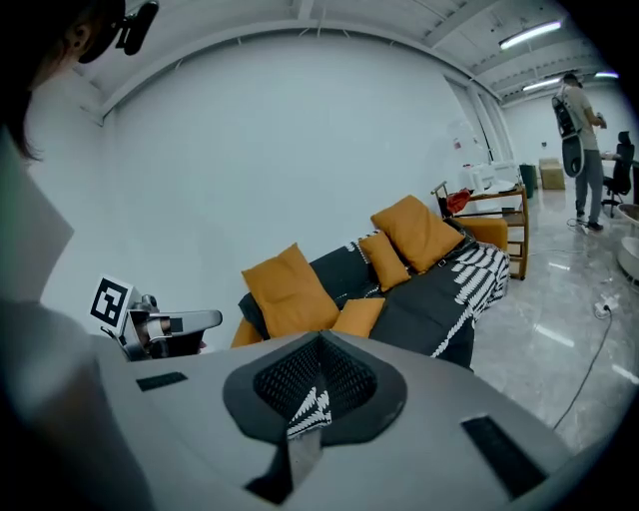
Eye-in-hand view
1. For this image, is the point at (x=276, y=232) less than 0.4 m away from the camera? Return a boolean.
false
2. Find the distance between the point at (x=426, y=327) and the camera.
Its depth is about 48.0 cm.
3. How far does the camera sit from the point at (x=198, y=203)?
It's roughly 74.1 cm from the lens.
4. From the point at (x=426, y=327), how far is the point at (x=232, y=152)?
They're about 134.3 cm apart.
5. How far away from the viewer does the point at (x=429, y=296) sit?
Depth: 59.6 cm.
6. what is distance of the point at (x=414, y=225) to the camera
It's about 83.6 cm away.
